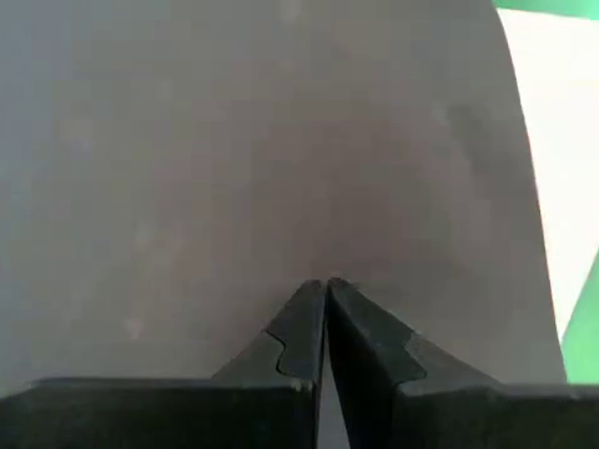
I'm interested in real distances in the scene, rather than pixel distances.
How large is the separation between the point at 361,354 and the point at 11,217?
9.3cm

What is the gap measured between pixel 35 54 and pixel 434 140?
0.118m

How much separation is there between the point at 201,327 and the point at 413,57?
0.101 metres

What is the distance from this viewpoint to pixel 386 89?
0.405 ft

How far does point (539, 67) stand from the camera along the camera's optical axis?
132 mm

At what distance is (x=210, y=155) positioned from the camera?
0.362 ft

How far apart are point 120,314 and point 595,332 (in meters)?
0.133

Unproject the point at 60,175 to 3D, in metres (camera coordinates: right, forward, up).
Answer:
(-0.063, 0.103, 0.013)

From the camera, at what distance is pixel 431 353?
6.5 cm

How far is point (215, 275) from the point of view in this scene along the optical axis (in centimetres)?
10.5

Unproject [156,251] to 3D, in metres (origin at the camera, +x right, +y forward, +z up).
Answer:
(-0.037, 0.103, -0.007)

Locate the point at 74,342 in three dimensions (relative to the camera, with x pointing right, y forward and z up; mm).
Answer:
(-56, 96, -29)

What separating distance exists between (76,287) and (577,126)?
0.153 meters

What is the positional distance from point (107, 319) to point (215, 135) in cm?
5.6

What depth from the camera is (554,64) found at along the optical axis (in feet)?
0.433

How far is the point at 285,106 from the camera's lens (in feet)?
0.382

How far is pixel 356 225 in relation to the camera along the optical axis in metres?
0.115

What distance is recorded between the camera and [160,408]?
34 mm
